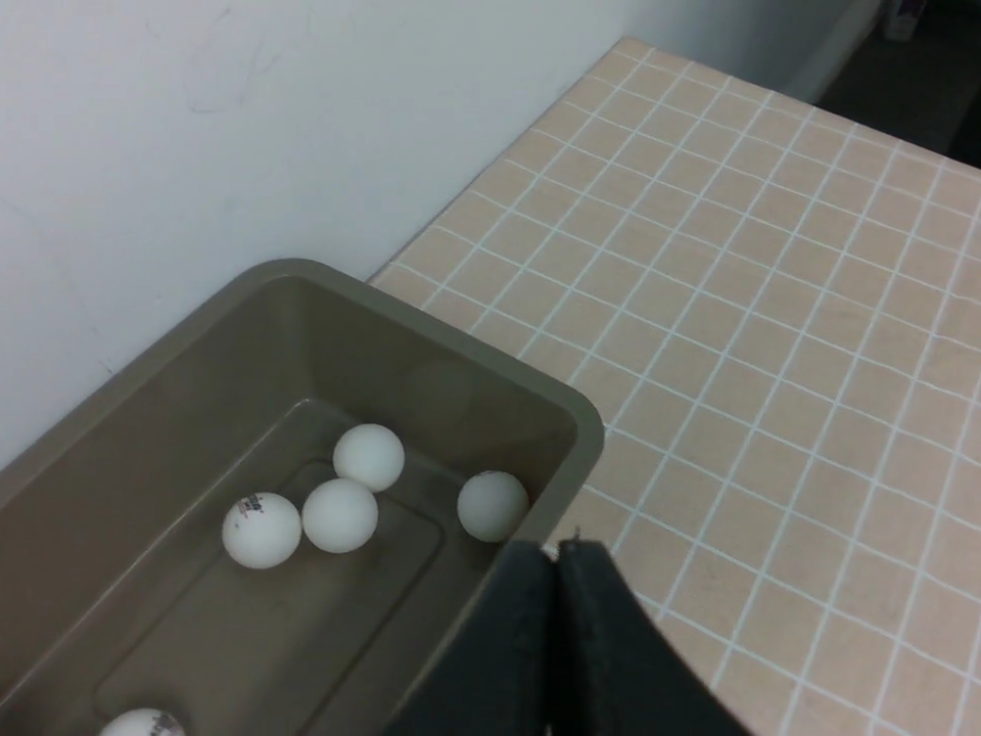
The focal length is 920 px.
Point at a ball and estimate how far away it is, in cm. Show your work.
Location: (339, 512)
Edge pixels: (301, 516), (377, 516)
Apparent span = 377 - 301 = 76 px
Real span ≈ 4.0 cm
Distance = focal length × real span / apparent span = 920 × 4.0 / 76 = 48.4 cm
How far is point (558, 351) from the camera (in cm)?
62.7
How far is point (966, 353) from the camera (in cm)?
65.0
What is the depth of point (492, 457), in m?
0.53
